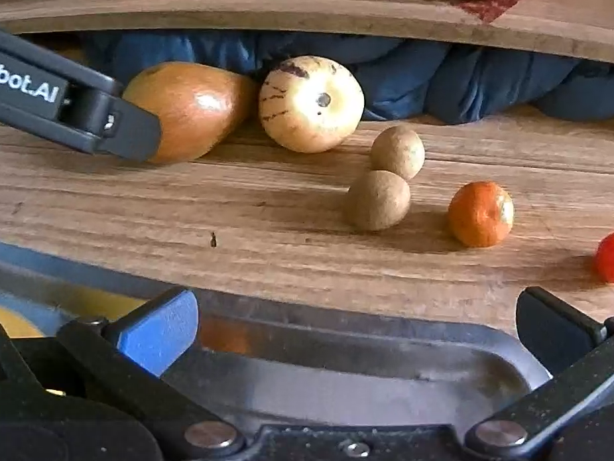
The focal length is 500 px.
**If you cut the photo vertically between the striped pale melon and the yellow-brown pear-shaped fruit at column 189, row 110, would the yellow-brown pear-shaped fruit at column 189, row 110 be on the right-hand piece?**
no

**Spin the picture a full turn in its own plane. Which side of the striped pale melon is the yellow-brown pear-shaped fruit at column 189, row 110 on then, left or right?**
left

